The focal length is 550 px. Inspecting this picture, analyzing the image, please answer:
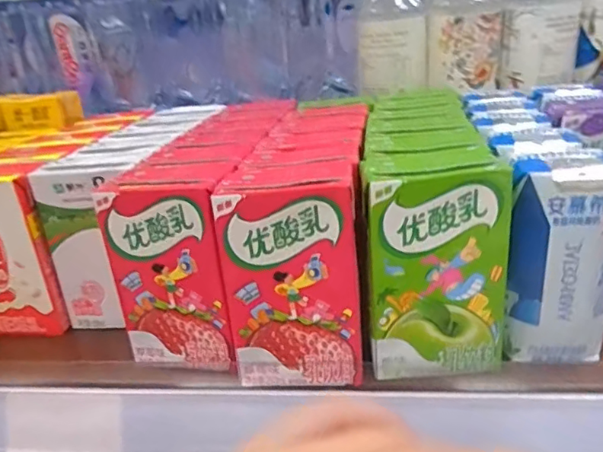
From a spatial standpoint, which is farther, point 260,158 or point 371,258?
point 260,158

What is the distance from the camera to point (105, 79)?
55.5 cm

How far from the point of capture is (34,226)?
1.099ft

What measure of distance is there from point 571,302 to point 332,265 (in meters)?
0.117

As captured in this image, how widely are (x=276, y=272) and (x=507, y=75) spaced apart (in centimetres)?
34.1

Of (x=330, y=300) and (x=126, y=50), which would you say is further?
(x=126, y=50)

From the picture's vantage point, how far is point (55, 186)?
322 mm

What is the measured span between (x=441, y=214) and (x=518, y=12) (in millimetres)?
305

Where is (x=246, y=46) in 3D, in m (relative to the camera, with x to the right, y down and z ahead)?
(-0.052, -0.166, 0.533)

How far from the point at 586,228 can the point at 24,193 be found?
0.302m

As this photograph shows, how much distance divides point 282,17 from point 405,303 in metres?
0.348

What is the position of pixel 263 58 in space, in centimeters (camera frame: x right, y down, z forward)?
(-3.7, -15.7, 53.8)

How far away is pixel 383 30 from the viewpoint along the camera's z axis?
0.495 m

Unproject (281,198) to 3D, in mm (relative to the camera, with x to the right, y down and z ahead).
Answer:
(-9, -12, 249)

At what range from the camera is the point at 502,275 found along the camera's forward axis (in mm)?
262

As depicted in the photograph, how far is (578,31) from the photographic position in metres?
0.482

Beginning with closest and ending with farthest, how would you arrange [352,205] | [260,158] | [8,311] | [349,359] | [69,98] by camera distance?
1. [352,205]
2. [349,359]
3. [260,158]
4. [8,311]
5. [69,98]

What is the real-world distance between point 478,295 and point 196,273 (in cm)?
14.1

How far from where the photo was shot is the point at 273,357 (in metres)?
0.280

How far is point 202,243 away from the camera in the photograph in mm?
273

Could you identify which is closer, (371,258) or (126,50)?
(371,258)

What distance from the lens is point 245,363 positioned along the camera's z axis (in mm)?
280

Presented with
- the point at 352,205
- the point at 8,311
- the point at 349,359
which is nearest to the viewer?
the point at 352,205
